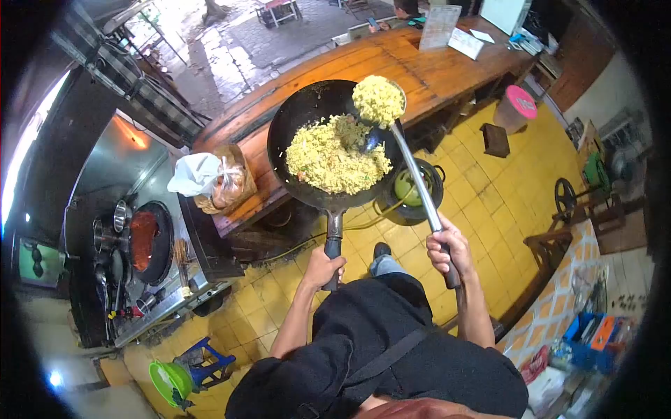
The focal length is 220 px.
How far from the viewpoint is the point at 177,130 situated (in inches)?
28.78

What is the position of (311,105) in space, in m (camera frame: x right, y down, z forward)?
(-0.056, -0.290, 0.570)

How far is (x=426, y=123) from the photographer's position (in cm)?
106.7

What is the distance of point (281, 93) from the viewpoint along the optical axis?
79.7cm

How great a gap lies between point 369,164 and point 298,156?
194 millimetres

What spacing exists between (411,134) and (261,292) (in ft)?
4.617

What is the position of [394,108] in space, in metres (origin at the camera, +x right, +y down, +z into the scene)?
(0.154, -0.239, 0.469)

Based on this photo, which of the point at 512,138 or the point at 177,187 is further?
the point at 512,138

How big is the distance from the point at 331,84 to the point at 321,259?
1.533 ft

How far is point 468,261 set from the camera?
1.046 ft

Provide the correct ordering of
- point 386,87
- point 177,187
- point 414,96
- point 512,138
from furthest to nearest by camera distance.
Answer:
point 512,138 → point 414,96 → point 177,187 → point 386,87

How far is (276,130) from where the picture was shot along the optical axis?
0.549m

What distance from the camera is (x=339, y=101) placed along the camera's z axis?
1.905 ft

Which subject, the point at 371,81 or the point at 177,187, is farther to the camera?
the point at 177,187

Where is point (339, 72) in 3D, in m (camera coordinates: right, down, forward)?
(0.033, -0.568, 0.782)

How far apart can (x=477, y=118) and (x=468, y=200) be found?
71.5cm

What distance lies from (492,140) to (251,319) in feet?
7.482

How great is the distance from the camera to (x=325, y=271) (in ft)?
1.469

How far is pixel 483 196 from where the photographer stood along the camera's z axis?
1.284 meters

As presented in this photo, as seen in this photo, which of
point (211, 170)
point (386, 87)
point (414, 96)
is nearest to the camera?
point (386, 87)

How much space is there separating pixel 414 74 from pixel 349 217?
37.71 inches

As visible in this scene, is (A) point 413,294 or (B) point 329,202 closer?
(A) point 413,294

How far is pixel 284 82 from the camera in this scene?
2.615 feet
